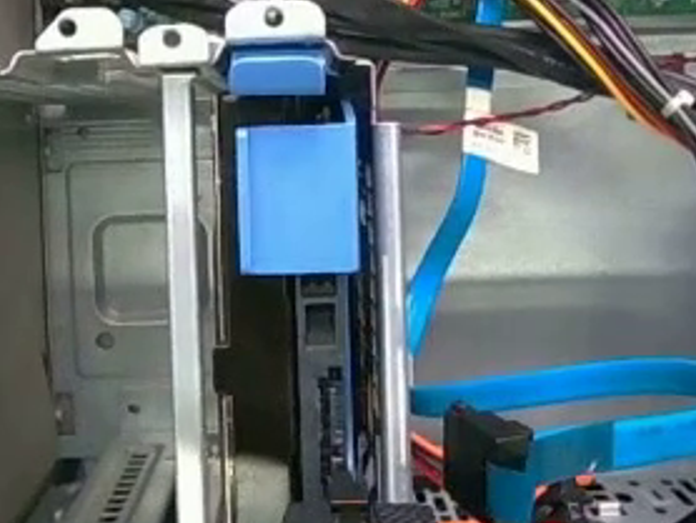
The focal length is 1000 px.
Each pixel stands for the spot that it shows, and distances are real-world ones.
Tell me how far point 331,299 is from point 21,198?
150 mm

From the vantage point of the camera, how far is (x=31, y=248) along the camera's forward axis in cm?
30.5

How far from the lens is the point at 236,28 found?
168mm

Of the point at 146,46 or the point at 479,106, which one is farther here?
the point at 479,106

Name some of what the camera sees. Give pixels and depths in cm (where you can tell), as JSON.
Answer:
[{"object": "disk", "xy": [304, 181], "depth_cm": 17.4}, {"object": "blue data cable", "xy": [594, 419]}, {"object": "metal drive cage", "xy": [111, 306], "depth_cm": 33.0}]

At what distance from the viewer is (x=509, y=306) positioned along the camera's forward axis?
1.122 ft

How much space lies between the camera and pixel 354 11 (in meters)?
0.244

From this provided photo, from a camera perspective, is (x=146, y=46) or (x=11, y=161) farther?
(x=11, y=161)

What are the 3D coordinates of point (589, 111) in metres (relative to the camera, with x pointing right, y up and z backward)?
(0.081, 0.051, -0.334)

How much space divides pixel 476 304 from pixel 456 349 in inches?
0.66

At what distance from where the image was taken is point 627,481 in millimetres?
338

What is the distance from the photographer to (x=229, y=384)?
183mm

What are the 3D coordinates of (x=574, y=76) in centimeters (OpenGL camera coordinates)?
(6.0, 5.0, -26.5)

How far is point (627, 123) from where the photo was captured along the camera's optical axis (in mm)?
336

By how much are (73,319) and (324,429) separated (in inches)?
6.62

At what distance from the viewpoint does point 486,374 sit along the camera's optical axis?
341mm

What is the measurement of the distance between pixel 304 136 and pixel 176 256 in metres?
0.032

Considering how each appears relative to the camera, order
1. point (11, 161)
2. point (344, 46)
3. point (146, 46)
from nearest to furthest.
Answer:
point (146, 46) < point (344, 46) < point (11, 161)
